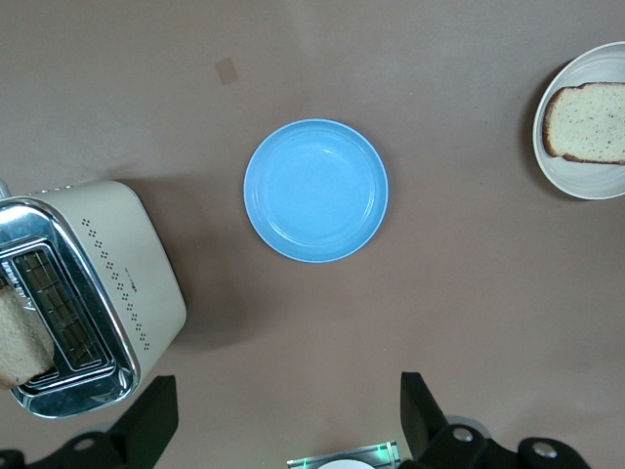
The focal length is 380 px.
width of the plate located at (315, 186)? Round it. Around 20cm
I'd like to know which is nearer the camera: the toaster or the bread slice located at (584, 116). The toaster
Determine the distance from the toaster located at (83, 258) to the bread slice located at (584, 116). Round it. Around 63cm
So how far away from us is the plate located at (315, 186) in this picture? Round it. Around 53cm
